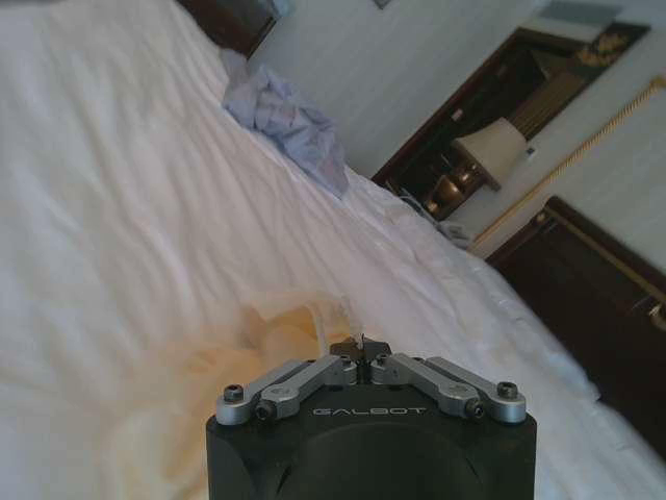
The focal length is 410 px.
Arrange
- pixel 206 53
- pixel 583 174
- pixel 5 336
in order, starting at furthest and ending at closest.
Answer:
pixel 583 174
pixel 206 53
pixel 5 336

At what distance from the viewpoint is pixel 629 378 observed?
5.348 feet

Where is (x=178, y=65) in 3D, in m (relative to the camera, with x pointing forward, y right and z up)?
(0.878, -0.338, 0.413)

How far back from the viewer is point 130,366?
271 millimetres

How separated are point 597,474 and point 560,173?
6.680ft

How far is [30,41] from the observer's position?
452 millimetres

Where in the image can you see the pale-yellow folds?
(209, 365)

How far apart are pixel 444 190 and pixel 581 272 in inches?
37.89

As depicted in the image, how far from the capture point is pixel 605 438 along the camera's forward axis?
942mm

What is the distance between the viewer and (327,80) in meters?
3.33

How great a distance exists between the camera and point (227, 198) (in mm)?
553

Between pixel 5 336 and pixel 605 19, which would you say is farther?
pixel 605 19

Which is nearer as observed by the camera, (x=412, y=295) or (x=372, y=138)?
(x=412, y=295)

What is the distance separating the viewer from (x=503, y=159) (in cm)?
242.6

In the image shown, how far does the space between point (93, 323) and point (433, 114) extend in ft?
12.46

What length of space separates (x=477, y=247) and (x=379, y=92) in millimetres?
1698

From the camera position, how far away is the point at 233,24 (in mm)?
2555

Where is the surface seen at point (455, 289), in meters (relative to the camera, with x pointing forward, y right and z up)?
(1.159, 0.339, -0.092)
